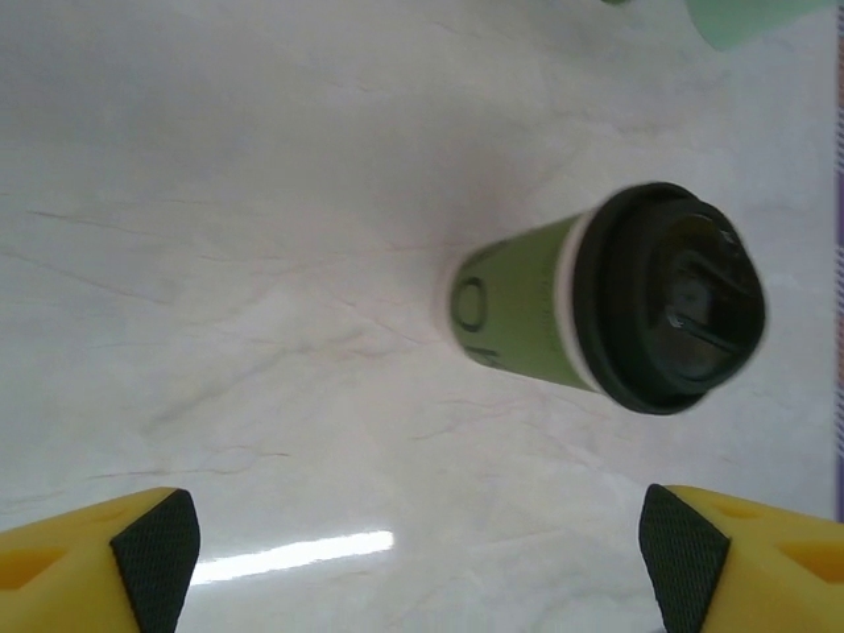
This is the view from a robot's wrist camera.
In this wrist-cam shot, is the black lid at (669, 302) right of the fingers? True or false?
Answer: true
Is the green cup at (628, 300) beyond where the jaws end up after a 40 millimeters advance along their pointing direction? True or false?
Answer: true
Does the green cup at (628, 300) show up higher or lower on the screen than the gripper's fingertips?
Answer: higher
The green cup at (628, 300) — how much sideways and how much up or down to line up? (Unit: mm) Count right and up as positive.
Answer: (71, 2)
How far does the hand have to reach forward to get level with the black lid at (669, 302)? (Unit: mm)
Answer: 97
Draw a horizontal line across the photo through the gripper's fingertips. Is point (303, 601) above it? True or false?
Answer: false
